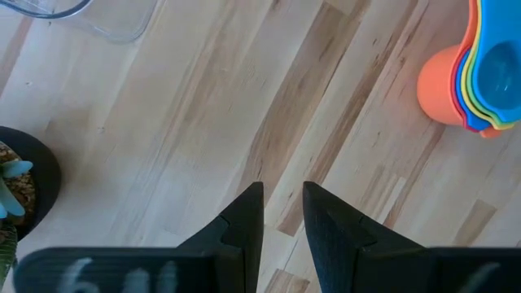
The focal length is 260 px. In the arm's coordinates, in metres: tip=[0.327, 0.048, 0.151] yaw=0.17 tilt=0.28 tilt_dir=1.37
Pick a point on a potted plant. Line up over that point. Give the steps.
Potted plant: pixel (28, 174)
Where the gripper would land: (256, 153)
Error right in the picture ~ -0.175 m
Error up in the picture ~ -0.007 m
Picture right, in the arm's axes = (cos(yaw), sin(yaw)) = (cos(0.17), sin(0.17)) = (0.986, 0.169)
Picture up, in the arm's axes = (-sin(yaw), cos(yaw)) = (-0.169, 0.986)
Move = error right * picture right + error up * picture up = -0.175 * (0.986, 0.169) + (-0.007) * (-0.169, 0.986) = (-0.171, -0.036) m
Target = tip + move = (0.327, 0.048) + (-0.171, -0.036) = (0.156, 0.012) m
Length of the move = sqrt((-0.171)**2 + (-0.036)**2) = 0.175 m
Lined up already (within 0.02 m)? 0.175 >= 0.02, so no
